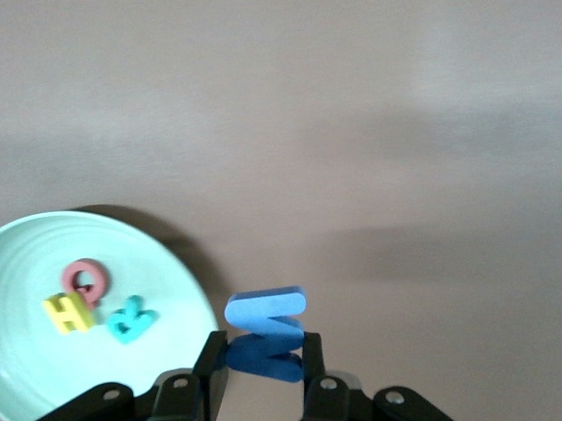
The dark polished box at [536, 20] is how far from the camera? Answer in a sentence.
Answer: I can't find the dark polished box in this picture.
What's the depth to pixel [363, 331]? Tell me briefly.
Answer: Estimated at 287mm.
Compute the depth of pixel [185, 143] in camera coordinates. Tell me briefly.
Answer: Approximately 267mm.
